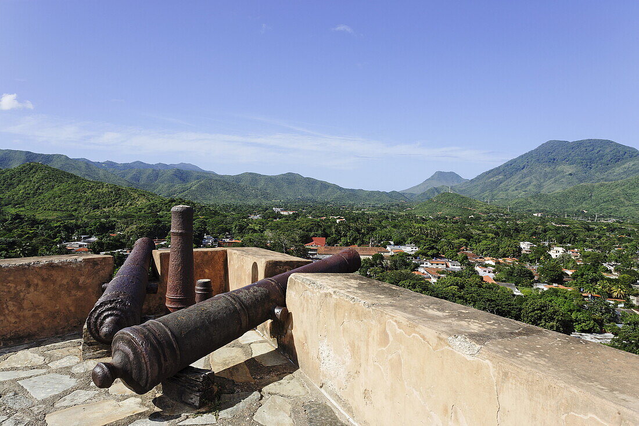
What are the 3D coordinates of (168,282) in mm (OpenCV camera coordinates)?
(-1247, 574, 3025)

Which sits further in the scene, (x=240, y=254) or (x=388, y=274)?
(x=388, y=274)

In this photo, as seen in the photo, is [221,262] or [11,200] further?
[11,200]

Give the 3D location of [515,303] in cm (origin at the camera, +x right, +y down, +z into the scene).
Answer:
(1422, 653, 2662)

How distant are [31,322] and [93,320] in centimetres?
130

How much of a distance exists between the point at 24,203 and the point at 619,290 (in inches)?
2827

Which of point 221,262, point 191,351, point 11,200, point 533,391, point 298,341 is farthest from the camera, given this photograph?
point 11,200

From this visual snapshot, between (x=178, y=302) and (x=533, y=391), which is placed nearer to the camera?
(x=533, y=391)

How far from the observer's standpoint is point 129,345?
1.86 meters

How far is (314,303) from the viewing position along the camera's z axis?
7.91 ft

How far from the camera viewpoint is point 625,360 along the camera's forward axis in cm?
124

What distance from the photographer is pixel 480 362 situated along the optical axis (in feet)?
4.34

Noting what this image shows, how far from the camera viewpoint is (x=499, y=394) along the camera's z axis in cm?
126

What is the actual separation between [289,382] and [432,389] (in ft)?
4.18

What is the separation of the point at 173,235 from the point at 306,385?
5.32ft

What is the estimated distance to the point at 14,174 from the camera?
56344 mm

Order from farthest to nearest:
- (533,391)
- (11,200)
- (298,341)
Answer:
(11,200)
(298,341)
(533,391)

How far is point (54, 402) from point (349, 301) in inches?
74.7

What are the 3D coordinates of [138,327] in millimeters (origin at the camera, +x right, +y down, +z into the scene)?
(-947, 599, 1921)

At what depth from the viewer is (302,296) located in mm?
2557

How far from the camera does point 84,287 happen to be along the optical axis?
3.49m

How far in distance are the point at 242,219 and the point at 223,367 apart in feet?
233

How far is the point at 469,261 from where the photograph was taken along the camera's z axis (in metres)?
48.1
